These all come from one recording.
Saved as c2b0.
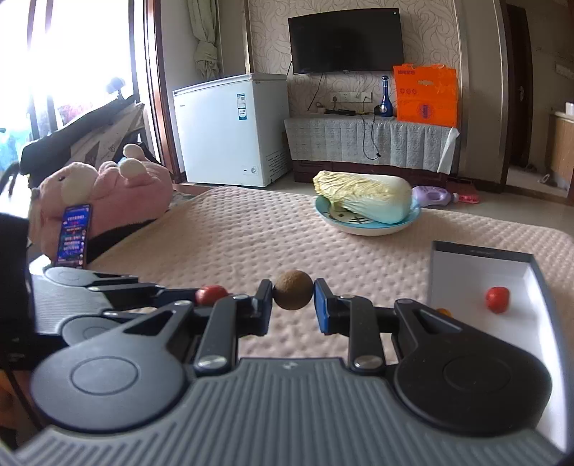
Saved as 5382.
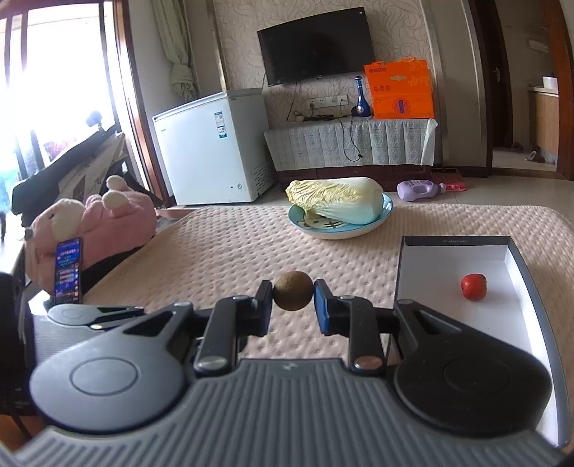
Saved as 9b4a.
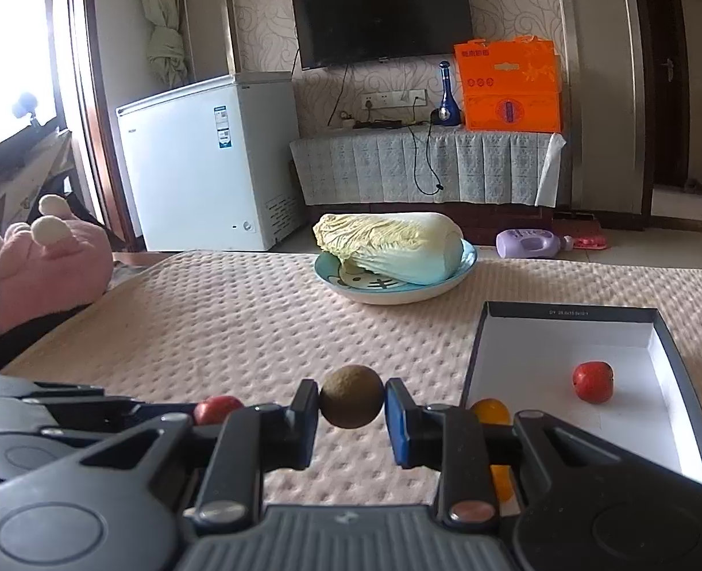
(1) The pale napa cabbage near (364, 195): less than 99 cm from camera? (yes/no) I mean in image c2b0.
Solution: yes
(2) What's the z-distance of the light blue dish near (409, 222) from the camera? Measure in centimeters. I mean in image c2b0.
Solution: 41.8 cm
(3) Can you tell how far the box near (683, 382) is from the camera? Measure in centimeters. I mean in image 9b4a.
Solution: 24.1 cm
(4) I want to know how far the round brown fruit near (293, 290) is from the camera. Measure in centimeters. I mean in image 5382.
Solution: 13.6 cm
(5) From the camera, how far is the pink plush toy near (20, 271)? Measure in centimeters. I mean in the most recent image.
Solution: 48.4 cm
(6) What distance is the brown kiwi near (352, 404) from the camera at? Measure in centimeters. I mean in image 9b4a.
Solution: 13.6 cm
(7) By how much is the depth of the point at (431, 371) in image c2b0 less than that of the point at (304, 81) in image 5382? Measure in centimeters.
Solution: 198.8 cm
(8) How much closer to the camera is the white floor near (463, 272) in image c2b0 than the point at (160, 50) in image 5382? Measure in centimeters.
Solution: 171.6 cm
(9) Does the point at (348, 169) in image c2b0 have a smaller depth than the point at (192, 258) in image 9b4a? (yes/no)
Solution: no
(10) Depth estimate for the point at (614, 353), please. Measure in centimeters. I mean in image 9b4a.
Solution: 33.3 cm
